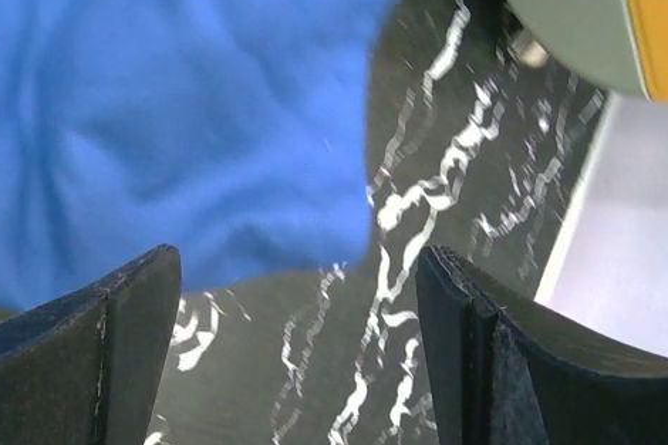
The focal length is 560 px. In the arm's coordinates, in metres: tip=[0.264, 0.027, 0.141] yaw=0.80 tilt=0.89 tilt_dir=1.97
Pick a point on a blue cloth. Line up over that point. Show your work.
Blue cloth: pixel (125, 33)
Going straight down, the gripper lands at: (184, 206)
Error right in the image ≈ -0.032 m
Error up in the image ≈ 0.068 m
Image right, in the arm's axes = (cos(yaw), sin(yaw)) = (cos(0.80), sin(0.80)) = (0.697, 0.717)
Image up, in the arm's axes = (-sin(yaw), cos(yaw)) = (-0.717, 0.697)
Move = error right × image right + error up × image up = -0.032 × (0.697, 0.717) + 0.068 × (-0.717, 0.697) = (-0.071, 0.024) m
New position = tip + move = (0.264, 0.027) + (-0.071, 0.024) = (0.193, 0.051) m
Length of the move = √((-0.071)² + 0.024²) = 0.075 m
Lined up before the move (within 0.02 m)? 0.075 ≥ 0.02, so no
